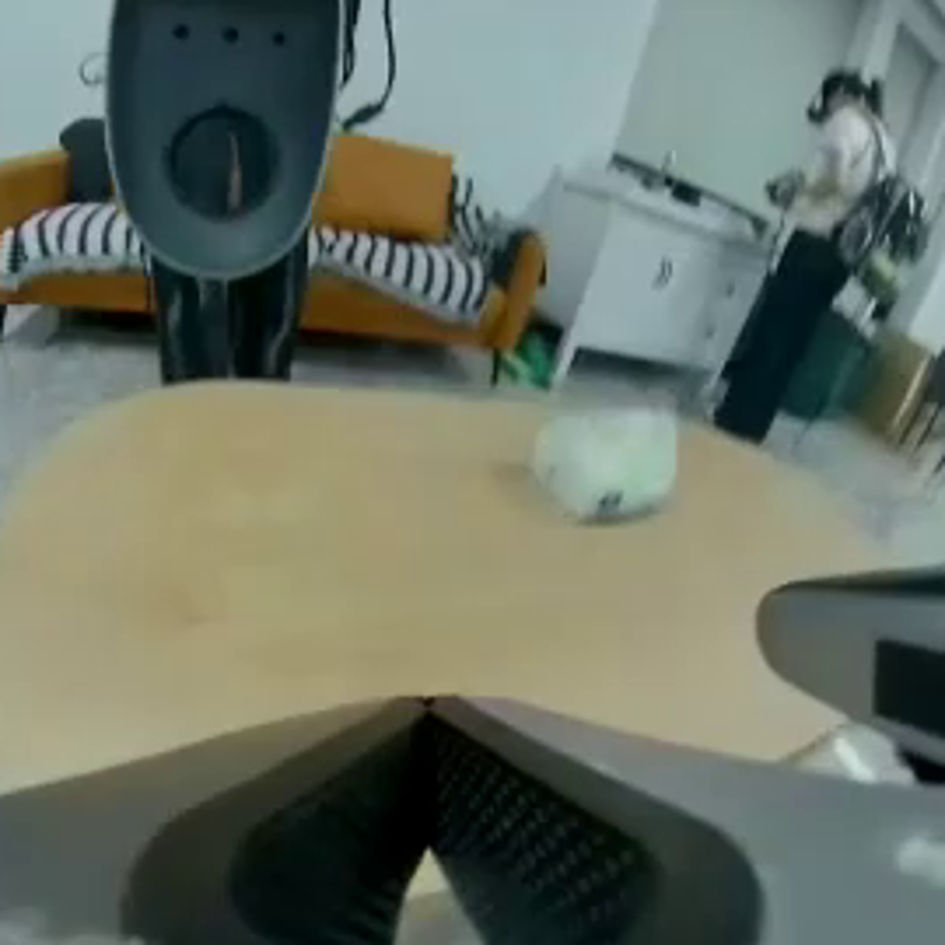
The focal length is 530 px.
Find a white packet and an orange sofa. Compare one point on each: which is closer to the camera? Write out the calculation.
White packet: pixel (607, 460), depth: about 49.7 cm
Orange sofa: pixel (418, 208), depth: about 187.2 cm
Comparison: 49.7 < 187.2
Closer to the camera: white packet
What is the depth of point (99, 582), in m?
0.323
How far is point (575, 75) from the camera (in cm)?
196.7
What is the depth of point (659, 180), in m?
2.404
